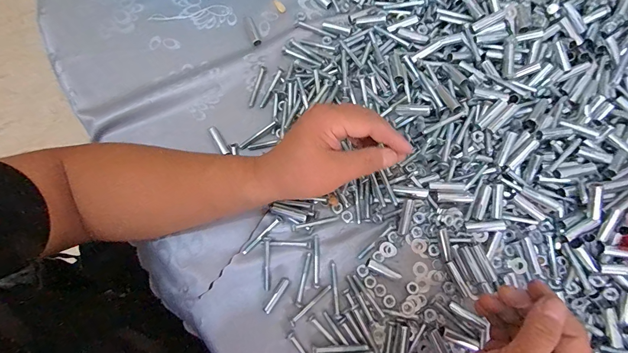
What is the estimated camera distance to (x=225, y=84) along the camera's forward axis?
0.422 meters

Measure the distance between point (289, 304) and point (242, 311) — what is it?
50mm

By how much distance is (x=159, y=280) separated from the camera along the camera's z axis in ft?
1.255

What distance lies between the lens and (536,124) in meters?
0.376

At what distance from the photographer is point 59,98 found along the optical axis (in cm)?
128.8

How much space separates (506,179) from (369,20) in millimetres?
259

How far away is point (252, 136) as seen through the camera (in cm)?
40.1

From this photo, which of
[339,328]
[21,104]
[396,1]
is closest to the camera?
[339,328]

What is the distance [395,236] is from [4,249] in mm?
365

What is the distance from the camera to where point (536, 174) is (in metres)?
0.372

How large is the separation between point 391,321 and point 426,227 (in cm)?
10.7

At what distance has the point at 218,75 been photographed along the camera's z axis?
423 millimetres

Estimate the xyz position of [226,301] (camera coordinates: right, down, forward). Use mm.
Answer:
(-92, 133, 358)

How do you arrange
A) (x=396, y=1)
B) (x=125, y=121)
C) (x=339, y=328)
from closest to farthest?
(x=339, y=328) < (x=125, y=121) < (x=396, y=1)

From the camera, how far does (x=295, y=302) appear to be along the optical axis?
1.168 feet

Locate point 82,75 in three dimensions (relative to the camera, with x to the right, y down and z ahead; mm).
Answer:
(-292, -127, 428)

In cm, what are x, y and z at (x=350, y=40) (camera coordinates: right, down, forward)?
(4.7, -17.5, 43.6)

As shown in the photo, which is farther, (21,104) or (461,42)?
(21,104)

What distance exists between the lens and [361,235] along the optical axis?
1.240 ft

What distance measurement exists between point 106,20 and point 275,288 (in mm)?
411

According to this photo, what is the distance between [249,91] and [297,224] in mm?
179

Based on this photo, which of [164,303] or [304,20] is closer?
[164,303]
